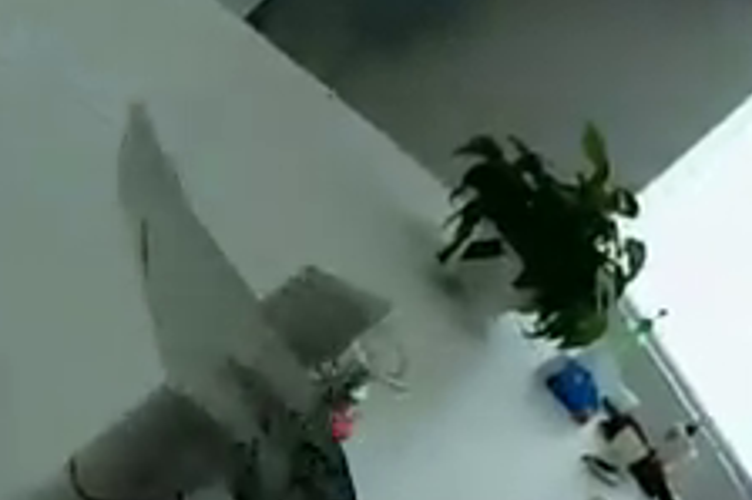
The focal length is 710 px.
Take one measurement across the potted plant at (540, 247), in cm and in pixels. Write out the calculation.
Real span ≈ 32.9 cm
Endpoints: (529, 149), (552, 339)
Span in the image = √((552 - 529)² + (339 - 149)²) = 191 px
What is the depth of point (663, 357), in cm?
234.3
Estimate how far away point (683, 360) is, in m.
2.32
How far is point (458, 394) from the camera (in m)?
0.87
